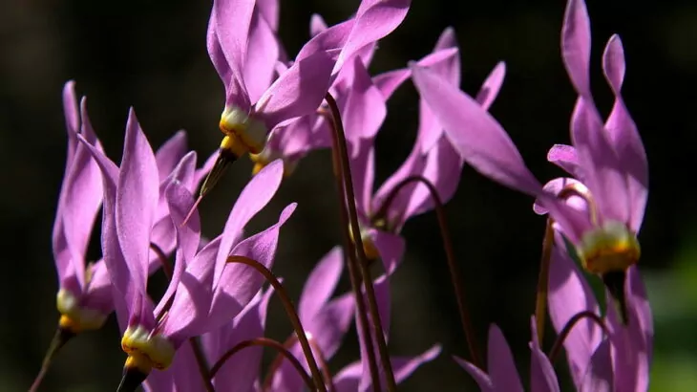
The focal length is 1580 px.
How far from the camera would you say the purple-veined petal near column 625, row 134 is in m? 0.156m
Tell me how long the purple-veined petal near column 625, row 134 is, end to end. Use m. 0.019m
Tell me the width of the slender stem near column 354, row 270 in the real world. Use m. 0.001m
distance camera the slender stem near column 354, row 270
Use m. 0.178m
